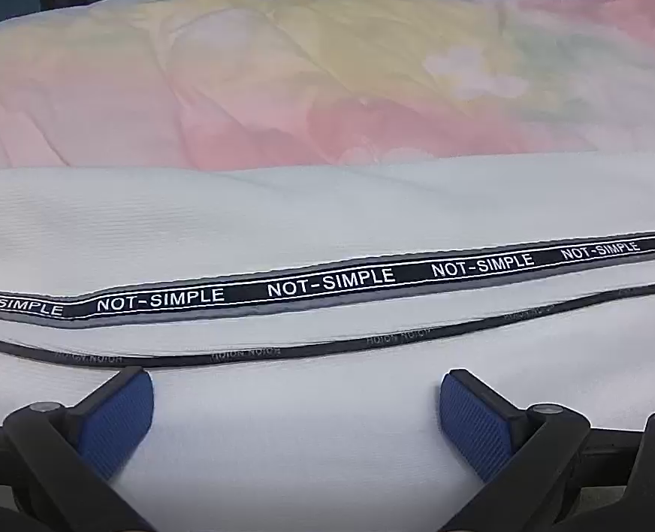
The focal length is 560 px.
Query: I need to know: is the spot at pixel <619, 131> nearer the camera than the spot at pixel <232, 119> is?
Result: No.
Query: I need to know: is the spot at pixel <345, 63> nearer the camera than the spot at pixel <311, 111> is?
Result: No.
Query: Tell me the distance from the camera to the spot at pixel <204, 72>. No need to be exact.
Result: 37cm.
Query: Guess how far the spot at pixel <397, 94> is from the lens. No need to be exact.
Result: 38cm.
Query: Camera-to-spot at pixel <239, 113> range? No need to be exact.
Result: 33cm.
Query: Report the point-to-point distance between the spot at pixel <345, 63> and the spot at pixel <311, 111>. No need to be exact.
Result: 8cm.
